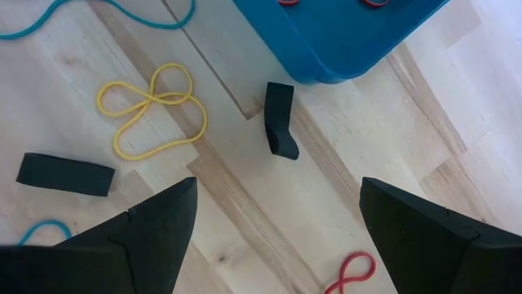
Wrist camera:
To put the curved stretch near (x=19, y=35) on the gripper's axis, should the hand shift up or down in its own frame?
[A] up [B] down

A

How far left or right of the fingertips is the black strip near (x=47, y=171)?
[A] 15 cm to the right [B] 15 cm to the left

B

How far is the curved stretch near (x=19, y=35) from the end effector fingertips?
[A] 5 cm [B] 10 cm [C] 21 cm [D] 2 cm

C

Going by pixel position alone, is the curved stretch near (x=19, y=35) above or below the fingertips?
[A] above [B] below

A

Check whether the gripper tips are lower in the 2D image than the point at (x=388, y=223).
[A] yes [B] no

B

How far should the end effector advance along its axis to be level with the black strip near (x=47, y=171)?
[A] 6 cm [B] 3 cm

A

